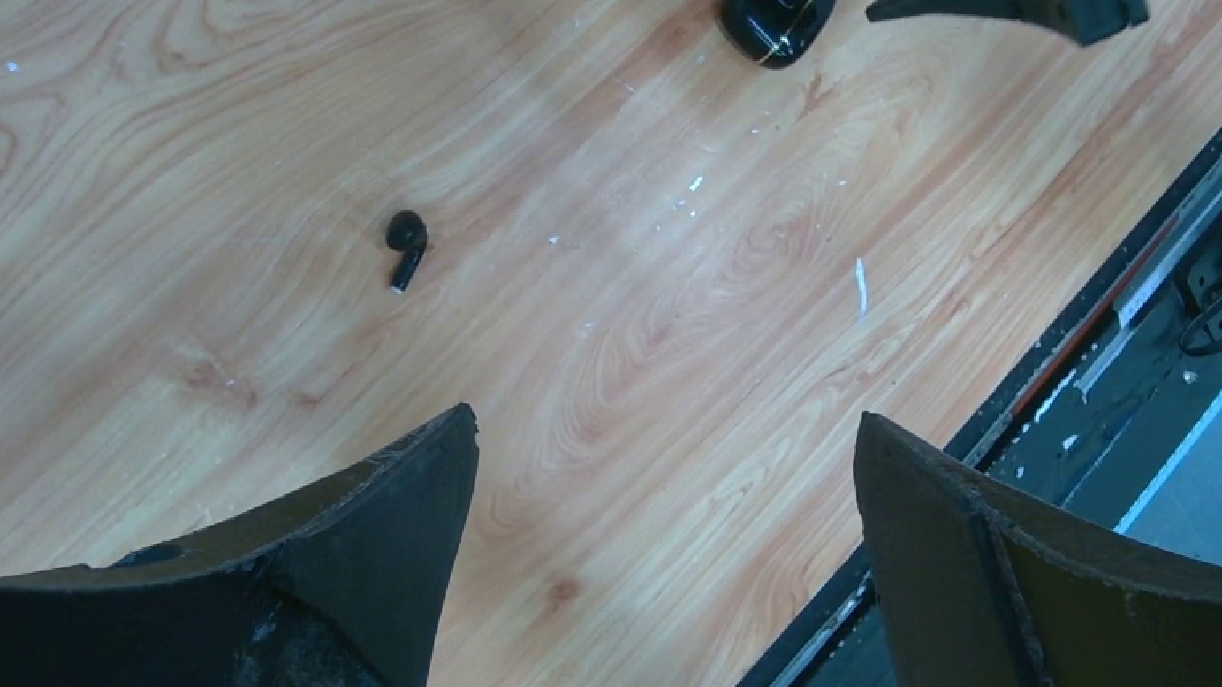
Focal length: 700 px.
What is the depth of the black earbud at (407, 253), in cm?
27.3
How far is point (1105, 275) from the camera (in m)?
0.43
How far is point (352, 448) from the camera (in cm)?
27.9
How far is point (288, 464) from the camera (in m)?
0.27
